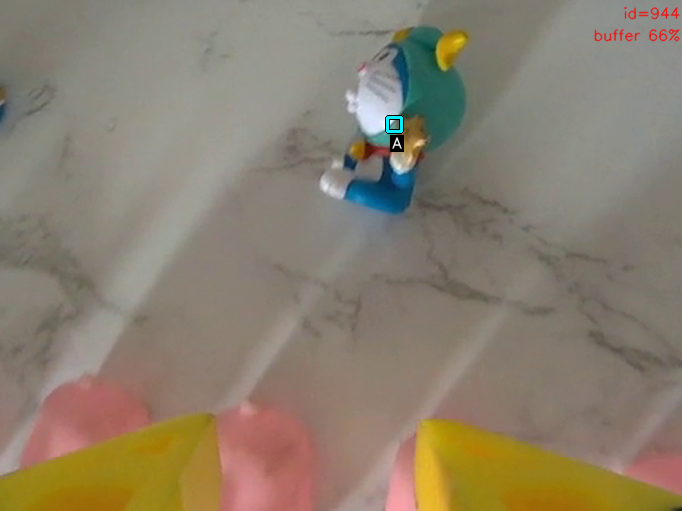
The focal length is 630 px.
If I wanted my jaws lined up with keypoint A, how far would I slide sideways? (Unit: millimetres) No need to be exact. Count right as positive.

+18

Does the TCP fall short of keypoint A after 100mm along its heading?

Nope.

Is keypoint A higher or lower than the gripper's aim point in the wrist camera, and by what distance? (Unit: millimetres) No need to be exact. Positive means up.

+28

